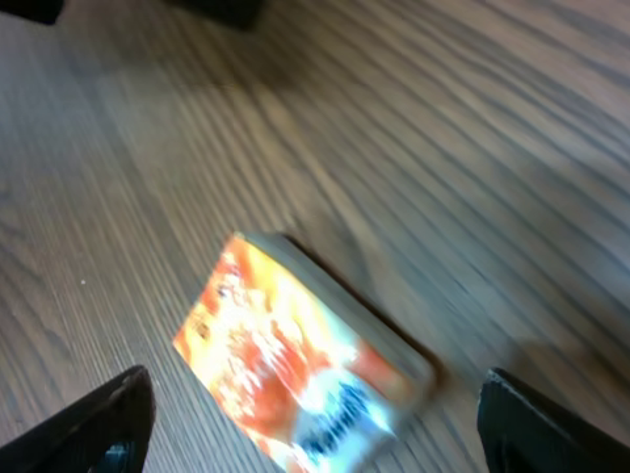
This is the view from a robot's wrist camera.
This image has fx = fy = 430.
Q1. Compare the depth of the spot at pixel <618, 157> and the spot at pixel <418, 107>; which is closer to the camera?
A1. the spot at pixel <618, 157>

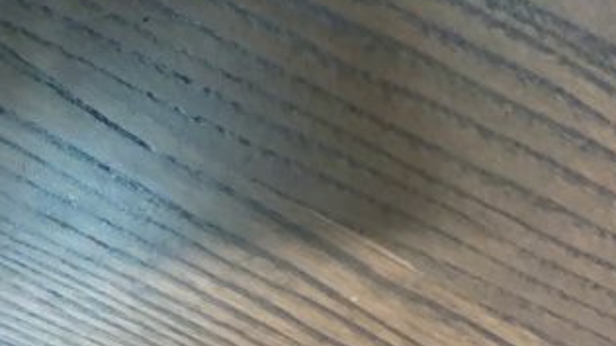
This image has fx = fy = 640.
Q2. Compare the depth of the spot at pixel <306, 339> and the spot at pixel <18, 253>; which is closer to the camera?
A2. the spot at pixel <18, 253>

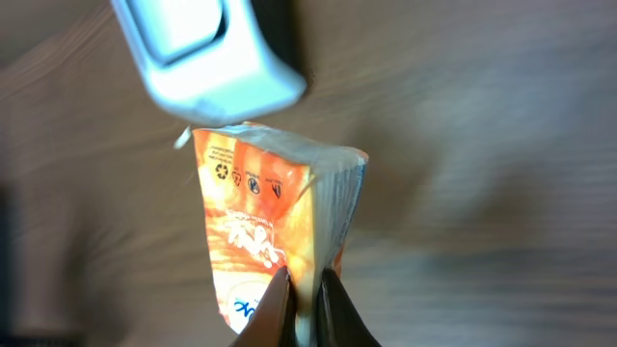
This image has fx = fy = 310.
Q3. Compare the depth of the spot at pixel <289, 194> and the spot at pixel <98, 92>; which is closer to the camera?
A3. the spot at pixel <289, 194>

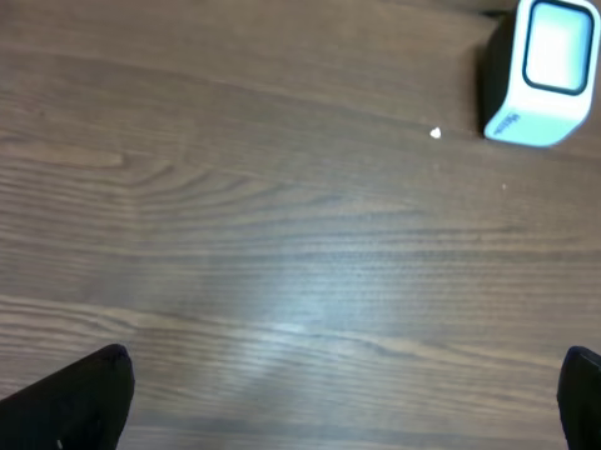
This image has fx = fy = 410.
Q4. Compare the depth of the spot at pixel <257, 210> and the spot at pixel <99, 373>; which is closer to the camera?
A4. the spot at pixel <99, 373>

